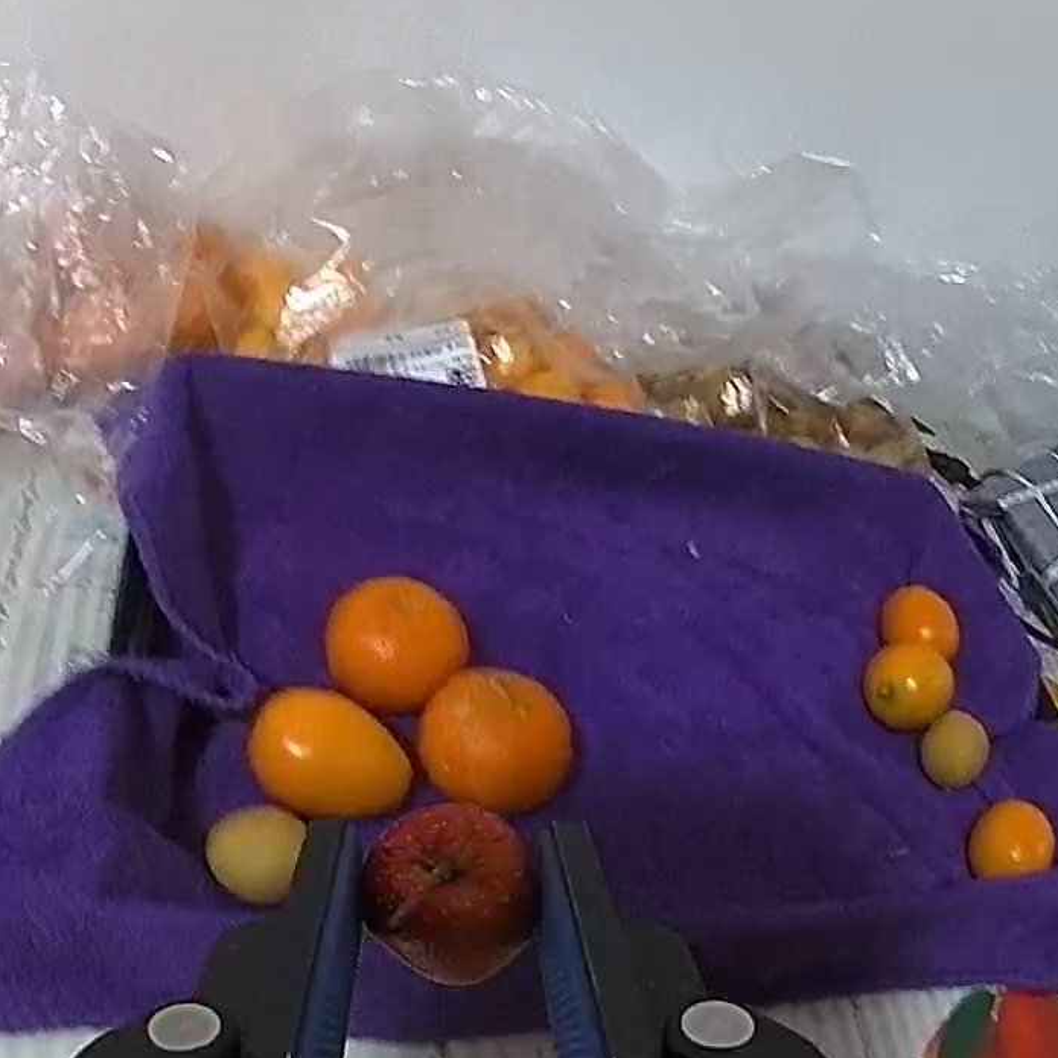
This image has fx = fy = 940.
The small red apple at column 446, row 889 is staying where it is; to get the orange at column 489, row 732 there, must it go farther from the camera or closer to it? -> closer
relative to the small red apple, is the grey checked cloth at column 1048, row 533 left or right in the picture? -> right
To bring the orange at column 489, row 732 to the purple towel-lined tray at column 691, row 580, should the robot move it toward the left or the right side of the image? -> right
in terms of distance from the camera, is the small red apple farther or closer than the purple towel-lined tray at column 691, row 580? -> closer
Using the small red apple as the baseline, is the grey checked cloth at column 1048, row 533 farther from the camera or closer to it? -> farther
To put the small red apple at the grey checked cloth at column 1048, row 533, which way in the frame must it move? Answer with up or down. -> up
Should the orange at column 489, row 732 go down or up in the frame in order to reach the grey checked cloth at column 1048, row 533? -> up
Estimate the width of the small red apple: is it below 0.06 m? -> yes
